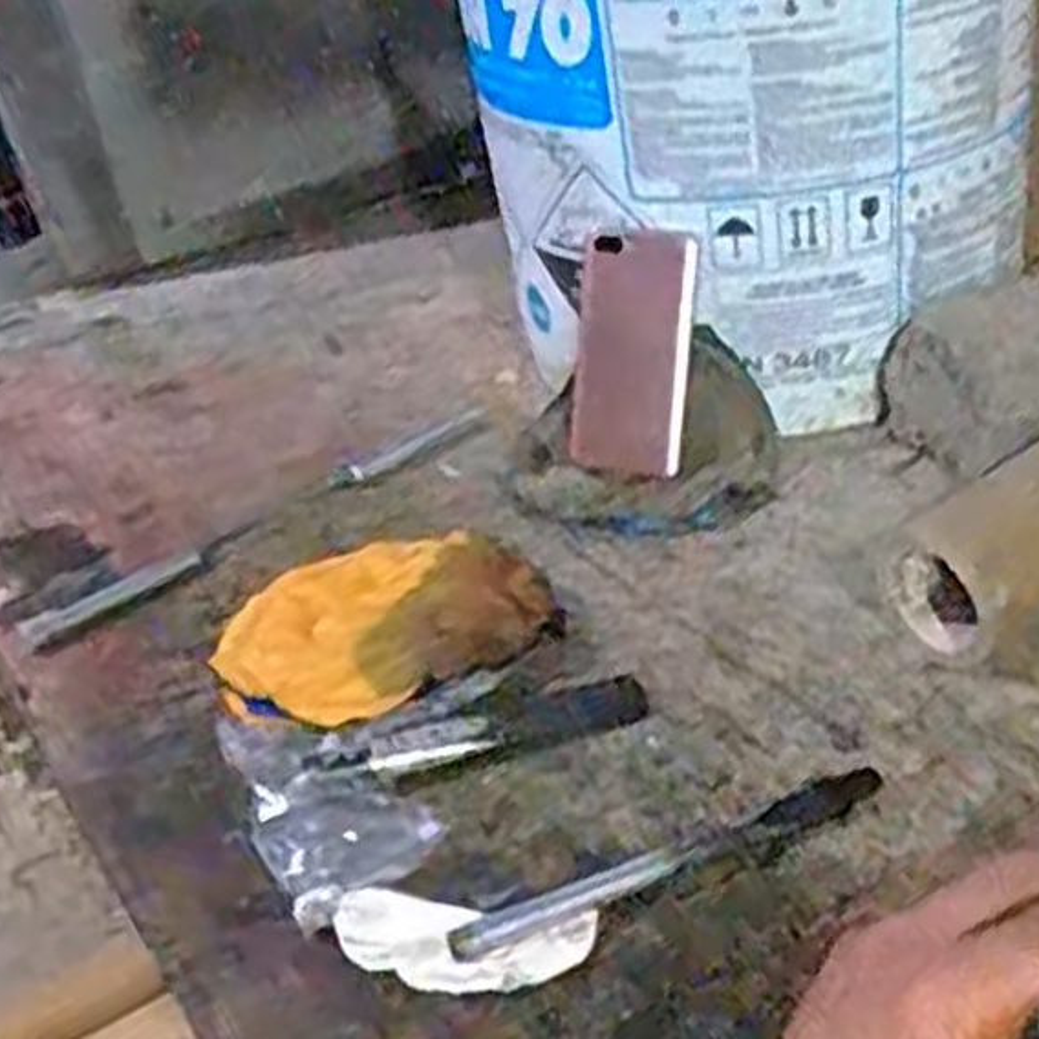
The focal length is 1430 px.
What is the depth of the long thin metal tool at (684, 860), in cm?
56.4
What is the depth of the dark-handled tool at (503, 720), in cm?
64.5
